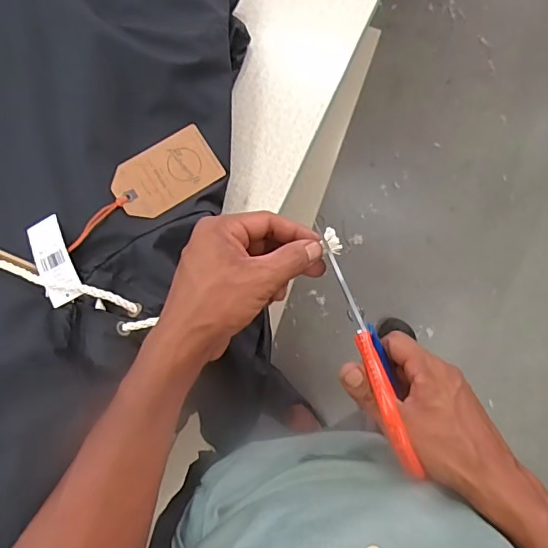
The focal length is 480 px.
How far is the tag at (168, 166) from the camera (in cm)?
46.0
